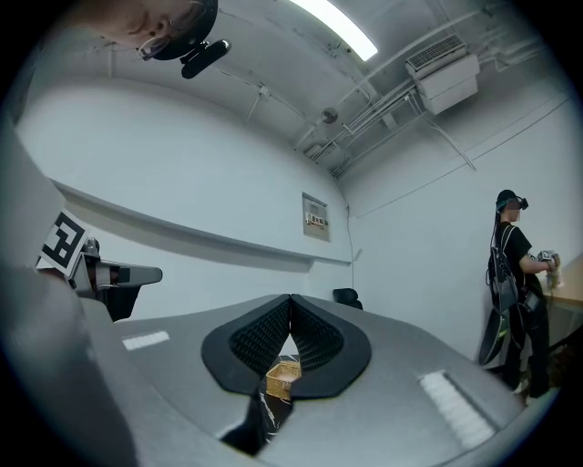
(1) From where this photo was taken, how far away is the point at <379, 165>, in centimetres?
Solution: 171.2
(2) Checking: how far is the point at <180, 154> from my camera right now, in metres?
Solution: 0.827
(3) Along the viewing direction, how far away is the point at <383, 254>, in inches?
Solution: 57.3
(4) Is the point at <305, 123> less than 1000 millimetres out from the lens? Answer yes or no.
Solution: no
